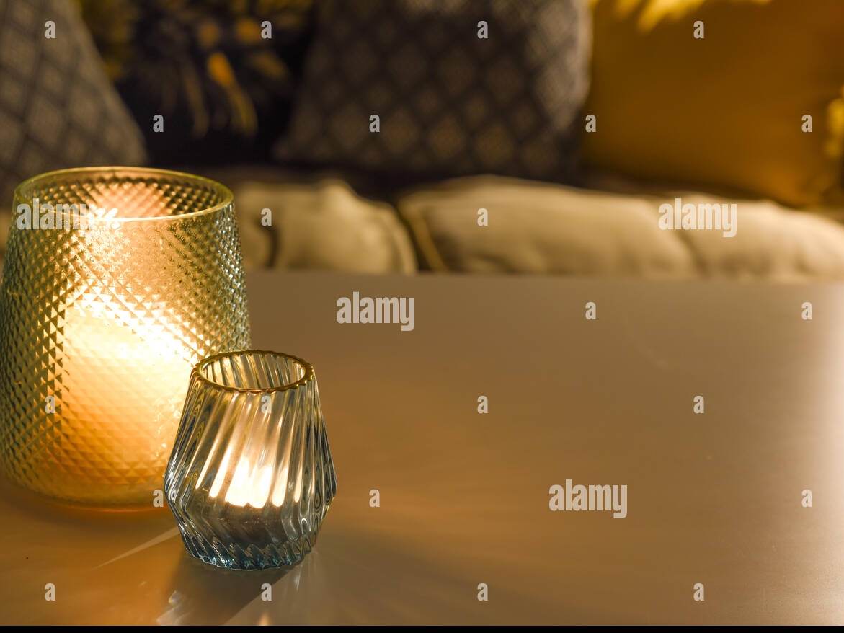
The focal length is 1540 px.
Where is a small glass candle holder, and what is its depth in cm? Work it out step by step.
Position in the image: (109, 325)
Edge pixels: (60, 497), (153, 171)
Span in pixels = sqrt((153 - 60)**2 + (497 - 171)**2) = 339 px
True span ~ 12.7 cm
Distance from the camera = focal length * true span / span in pixels = 1540 * 12.7 / 339 = 57.7 cm
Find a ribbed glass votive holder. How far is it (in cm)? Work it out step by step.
Position in the image: (250, 461)
Edge pixels: (246, 568), (256, 350)
Span in pixels = sqrt((256 - 246)**2 + (568 - 350)**2) = 218 px
True span ~ 7.7 cm
Distance from the camera = focal length * true span / span in pixels = 1540 * 7.7 / 218 = 54.4 cm
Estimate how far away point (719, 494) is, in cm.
63.2
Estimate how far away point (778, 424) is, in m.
0.694
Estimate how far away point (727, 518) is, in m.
0.615
